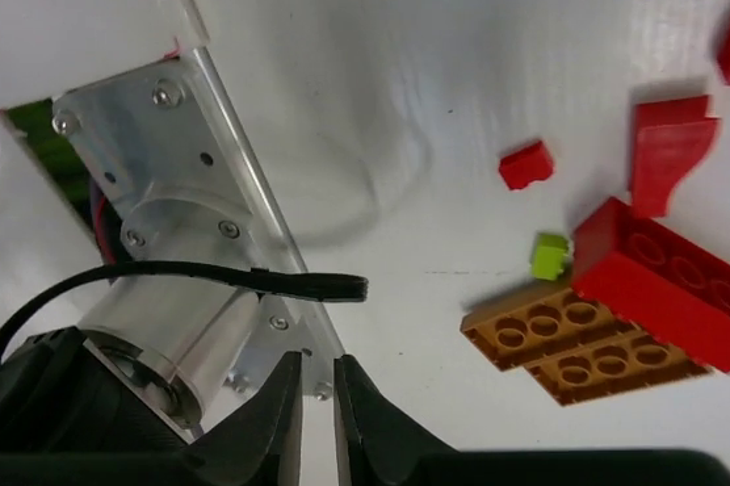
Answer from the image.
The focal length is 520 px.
Which way along the left-right axis of the frame is the hand from the green lego located at column 550, row 246?

left

Toward which side edge of the image should the red lego located at column 655, row 279 be moved to line up with the gripper?

left

